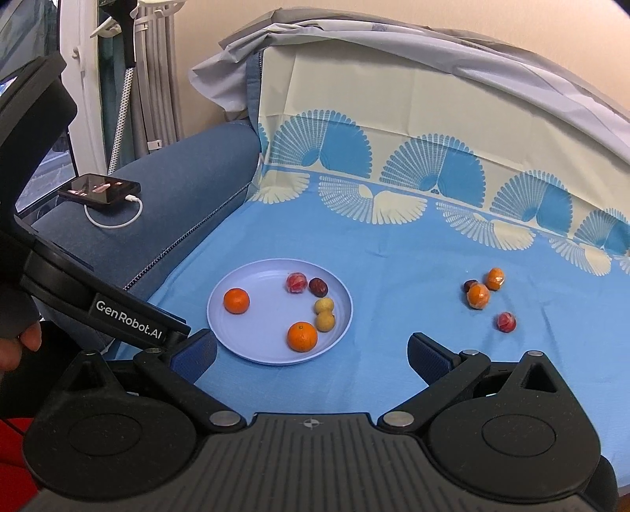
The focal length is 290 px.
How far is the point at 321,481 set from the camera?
0.040 metres

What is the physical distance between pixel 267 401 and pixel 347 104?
0.666 m

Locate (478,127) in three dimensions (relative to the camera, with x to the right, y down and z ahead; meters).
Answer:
(0.405, -0.336, 0.586)

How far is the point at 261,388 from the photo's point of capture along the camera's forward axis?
1.036 ft

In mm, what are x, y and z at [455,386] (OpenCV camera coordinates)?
(39, 33, 68)

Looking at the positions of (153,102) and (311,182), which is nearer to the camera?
(311,182)

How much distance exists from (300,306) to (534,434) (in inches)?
15.21

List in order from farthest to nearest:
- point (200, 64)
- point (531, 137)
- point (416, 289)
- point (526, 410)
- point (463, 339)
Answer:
1. point (200, 64)
2. point (531, 137)
3. point (416, 289)
4. point (463, 339)
5. point (526, 410)

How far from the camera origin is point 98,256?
1.047 feet

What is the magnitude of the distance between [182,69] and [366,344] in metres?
1.155

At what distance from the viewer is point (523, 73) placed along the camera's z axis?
467 mm

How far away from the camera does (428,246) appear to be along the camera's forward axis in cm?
55.7

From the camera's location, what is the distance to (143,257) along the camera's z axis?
1.316 ft

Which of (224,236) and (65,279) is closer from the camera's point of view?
(65,279)

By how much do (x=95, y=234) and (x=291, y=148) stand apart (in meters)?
0.532

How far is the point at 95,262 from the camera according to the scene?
313 millimetres

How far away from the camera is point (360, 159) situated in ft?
2.304

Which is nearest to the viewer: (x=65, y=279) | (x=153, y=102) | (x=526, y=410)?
(x=526, y=410)

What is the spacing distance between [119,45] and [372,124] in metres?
0.819

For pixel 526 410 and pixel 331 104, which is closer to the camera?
pixel 526 410

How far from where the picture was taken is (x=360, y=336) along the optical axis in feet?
1.265

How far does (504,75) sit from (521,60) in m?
0.101

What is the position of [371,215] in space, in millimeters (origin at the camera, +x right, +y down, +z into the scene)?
(129, -108, 648)
